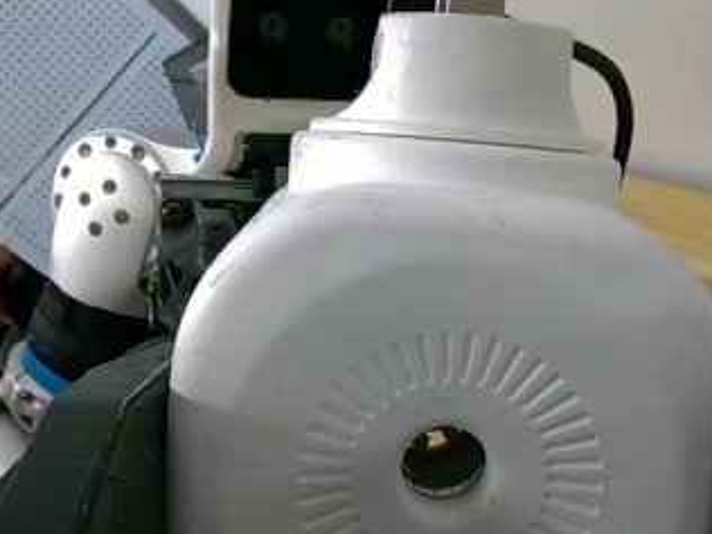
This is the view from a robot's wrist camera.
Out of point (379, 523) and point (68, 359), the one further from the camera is point (68, 359).
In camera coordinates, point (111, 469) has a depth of 7 cm.
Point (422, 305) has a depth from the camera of 8 cm.
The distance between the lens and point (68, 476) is 7 cm.
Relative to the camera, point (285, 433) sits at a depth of 8 cm.
